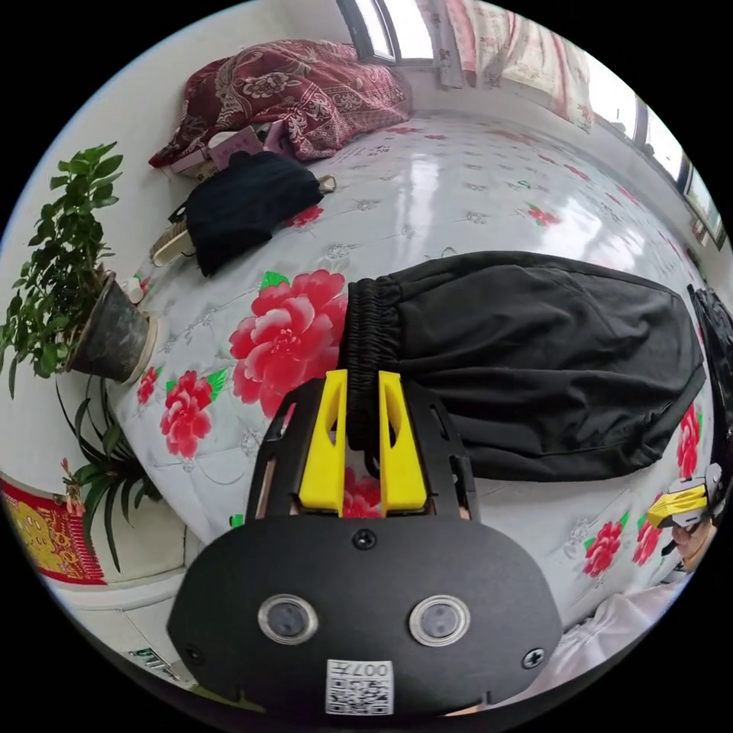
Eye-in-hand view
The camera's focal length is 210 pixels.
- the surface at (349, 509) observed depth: 170 millimetres
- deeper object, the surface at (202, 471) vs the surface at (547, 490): The surface at (202, 471)
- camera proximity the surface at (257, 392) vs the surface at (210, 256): The surface at (257, 392)
